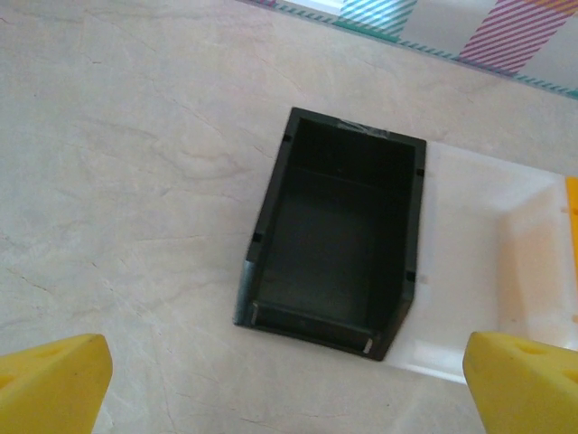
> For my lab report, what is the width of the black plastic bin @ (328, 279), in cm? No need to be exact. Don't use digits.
twelve centimetres
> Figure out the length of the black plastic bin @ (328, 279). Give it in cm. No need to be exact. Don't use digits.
eighteen centimetres
